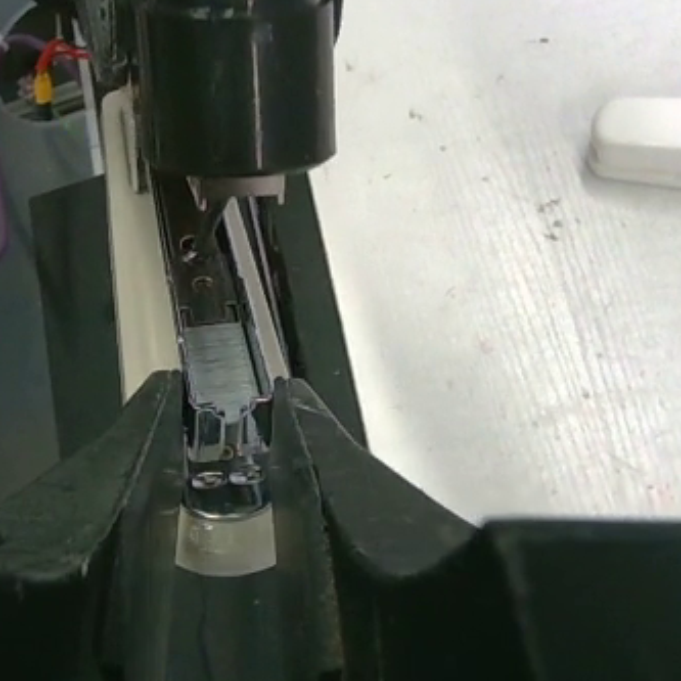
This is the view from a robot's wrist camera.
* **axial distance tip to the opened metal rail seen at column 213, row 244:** 2.1 cm
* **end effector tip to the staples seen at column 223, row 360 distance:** 0.8 cm
